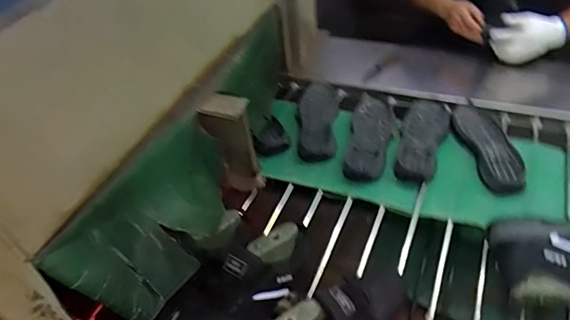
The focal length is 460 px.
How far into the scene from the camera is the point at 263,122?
109.6 centimetres

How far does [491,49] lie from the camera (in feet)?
3.998

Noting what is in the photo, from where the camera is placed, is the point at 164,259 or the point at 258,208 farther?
the point at 258,208

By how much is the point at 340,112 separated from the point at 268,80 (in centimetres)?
20.3

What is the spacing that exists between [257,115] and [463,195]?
49.0 cm

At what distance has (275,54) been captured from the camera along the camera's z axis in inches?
47.03

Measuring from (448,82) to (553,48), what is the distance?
0.277 meters

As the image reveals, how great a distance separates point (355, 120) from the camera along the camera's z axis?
3.758 feet

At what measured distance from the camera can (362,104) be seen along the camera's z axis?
1190mm

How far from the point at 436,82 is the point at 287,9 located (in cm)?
50.7

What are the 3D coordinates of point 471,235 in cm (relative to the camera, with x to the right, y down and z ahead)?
(46.7, 18.9, 115.1)

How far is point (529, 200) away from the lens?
920mm

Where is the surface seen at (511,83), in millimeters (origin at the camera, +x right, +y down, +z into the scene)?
(623, -210, 1255)

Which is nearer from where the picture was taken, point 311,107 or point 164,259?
point 164,259

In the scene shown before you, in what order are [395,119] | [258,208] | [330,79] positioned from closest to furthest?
[258,208] < [395,119] < [330,79]

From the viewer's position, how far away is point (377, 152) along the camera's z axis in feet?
3.445

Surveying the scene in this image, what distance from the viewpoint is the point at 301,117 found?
3.770 ft

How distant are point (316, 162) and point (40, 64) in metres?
0.623

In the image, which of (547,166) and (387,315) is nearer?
(387,315)

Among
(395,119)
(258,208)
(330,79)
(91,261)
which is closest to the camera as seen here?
(91,261)

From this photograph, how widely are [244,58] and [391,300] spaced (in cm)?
60.3

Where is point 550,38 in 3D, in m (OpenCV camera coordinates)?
(0.681, -0.312, 1.169)

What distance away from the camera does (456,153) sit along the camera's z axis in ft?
3.342
